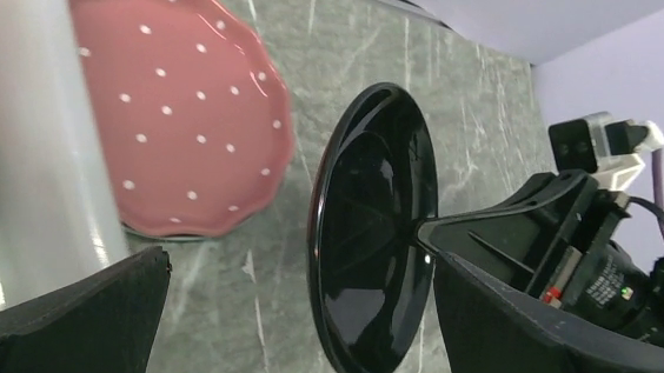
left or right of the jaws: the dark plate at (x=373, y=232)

right

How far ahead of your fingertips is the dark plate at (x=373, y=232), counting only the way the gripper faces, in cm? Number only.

7.4

